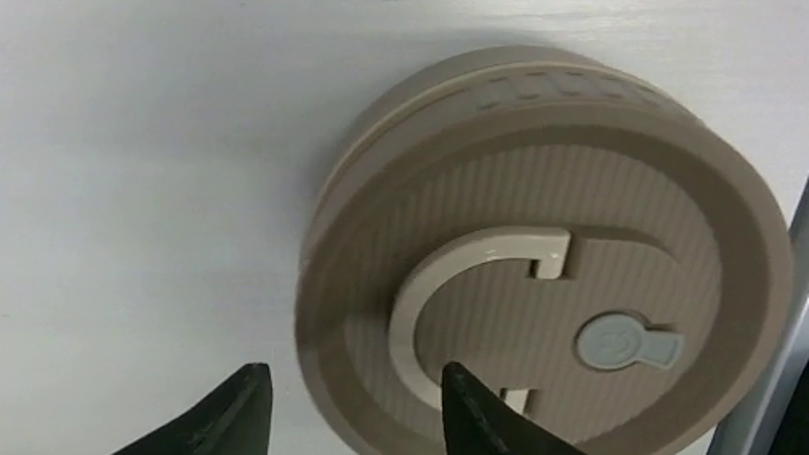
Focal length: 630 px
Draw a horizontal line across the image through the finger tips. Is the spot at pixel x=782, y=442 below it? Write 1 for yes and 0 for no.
1
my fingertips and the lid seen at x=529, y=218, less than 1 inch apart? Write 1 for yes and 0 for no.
0
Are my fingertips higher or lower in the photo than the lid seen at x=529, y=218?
lower
